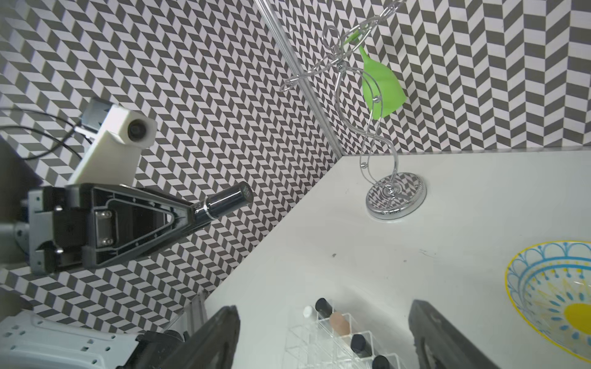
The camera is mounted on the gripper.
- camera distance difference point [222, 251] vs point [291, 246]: 11.1 cm
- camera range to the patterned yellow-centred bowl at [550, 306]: 23.4 cm
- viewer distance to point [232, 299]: 54.3 cm
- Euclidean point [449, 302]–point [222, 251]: 63.5 cm
